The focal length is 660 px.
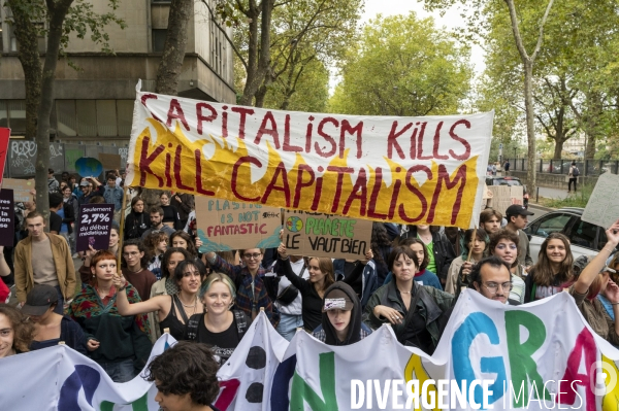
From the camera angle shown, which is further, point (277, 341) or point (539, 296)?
point (539, 296)

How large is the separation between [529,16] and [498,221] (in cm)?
2230

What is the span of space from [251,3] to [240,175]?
15236mm

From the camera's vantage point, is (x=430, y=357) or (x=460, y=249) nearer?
(x=430, y=357)

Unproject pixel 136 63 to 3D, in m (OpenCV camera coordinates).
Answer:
(-7.26, -5.98, 27.81)

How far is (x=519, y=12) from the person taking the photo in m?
29.4

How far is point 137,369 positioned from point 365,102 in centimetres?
5124

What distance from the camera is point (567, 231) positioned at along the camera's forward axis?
376 inches

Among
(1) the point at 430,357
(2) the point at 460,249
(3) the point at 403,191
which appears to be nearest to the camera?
(1) the point at 430,357

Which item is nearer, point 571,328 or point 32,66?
point 571,328

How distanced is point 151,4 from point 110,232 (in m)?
23.3

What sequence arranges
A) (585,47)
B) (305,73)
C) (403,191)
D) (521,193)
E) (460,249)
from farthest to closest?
(305,73), (585,47), (521,193), (460,249), (403,191)

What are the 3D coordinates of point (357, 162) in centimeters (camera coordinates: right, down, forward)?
(39, -35, 534)

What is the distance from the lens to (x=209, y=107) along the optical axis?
5371mm

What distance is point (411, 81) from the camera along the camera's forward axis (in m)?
51.9

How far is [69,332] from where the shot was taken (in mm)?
4598

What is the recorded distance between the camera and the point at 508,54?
39156mm

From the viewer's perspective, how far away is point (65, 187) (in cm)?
1353

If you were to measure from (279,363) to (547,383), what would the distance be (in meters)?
1.75

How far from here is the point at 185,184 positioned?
528cm

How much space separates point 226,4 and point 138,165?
6882 mm

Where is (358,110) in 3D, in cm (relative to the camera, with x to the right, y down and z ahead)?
(414, -803, 5597)

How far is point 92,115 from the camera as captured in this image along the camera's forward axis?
95.9ft
